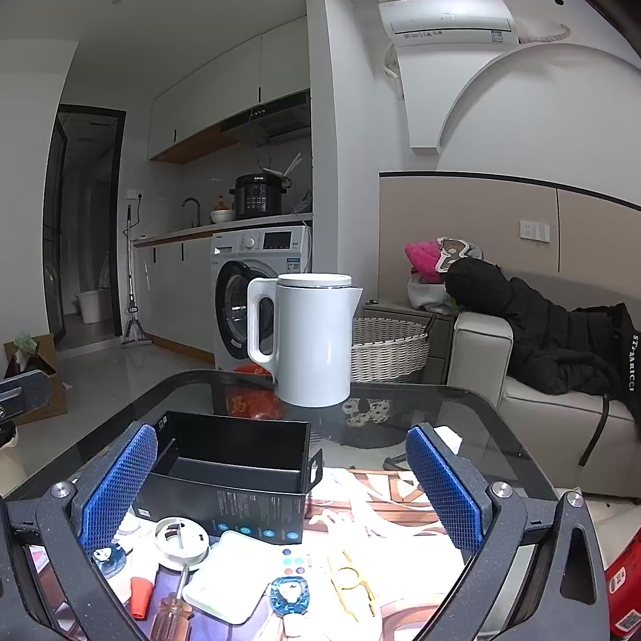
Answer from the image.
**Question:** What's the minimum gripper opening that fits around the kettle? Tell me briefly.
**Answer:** Close to 19.3 cm.

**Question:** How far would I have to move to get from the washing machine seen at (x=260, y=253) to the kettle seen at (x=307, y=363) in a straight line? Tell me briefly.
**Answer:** That's roughly 98.7 cm.

